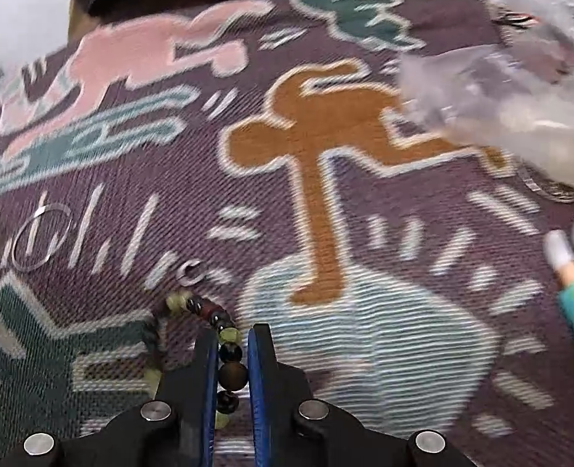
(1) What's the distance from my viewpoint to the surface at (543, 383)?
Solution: 13 centimetres
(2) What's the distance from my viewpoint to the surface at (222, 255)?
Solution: 18 centimetres
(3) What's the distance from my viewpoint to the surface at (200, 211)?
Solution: 20 centimetres
